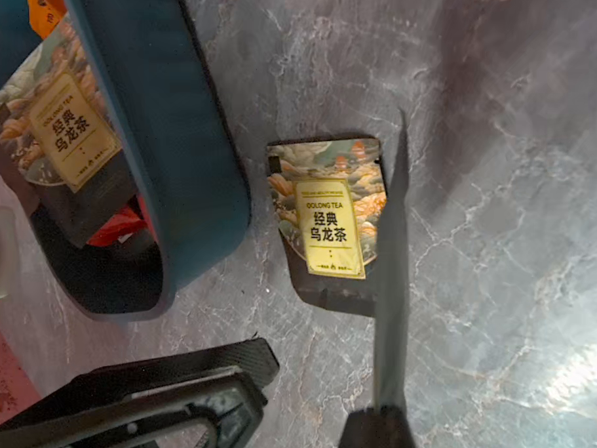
I need to know: is the yellow-labelled tea bag seen at column 57, row 126 over 62 centimeters from the camera? no
For the surface at column 526, row 159 and the dark teal storage box seen at column 158, row 106, whose distance to the camera is larger? the dark teal storage box seen at column 158, row 106
Give me the range from the camera to the surface at column 10, row 150. Measure in cm. about 26.8 centimeters
Out of the surface at column 281, row 306 and the surface at column 387, row 437, which is closer in? the surface at column 387, row 437
Find the distance between the surface at column 281, row 306 and the dark teal storage box seen at column 158, row 106. Measure in cm. about 13.4 centimeters
how far away is the surface at column 178, row 60 from the camera in this shot
Measure in cm. about 24.1 centimeters
How much distance lies between the surface at column 526, row 159 and the yellow-labelled tea bag seen at column 57, row 126, point to point? Measure in cm. about 23.3 centimeters
How far away does the surface at column 83, row 110 sit from the point where this was shot? Measure in cm. about 24.6 centimeters
